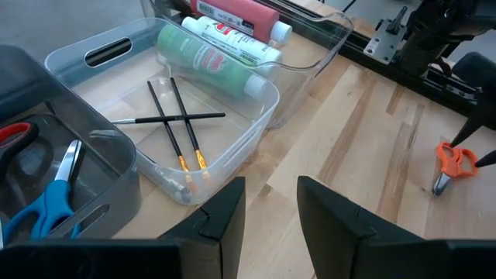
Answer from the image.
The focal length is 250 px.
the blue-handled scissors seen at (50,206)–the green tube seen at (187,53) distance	8.7 inches
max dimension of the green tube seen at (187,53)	6.3 inches
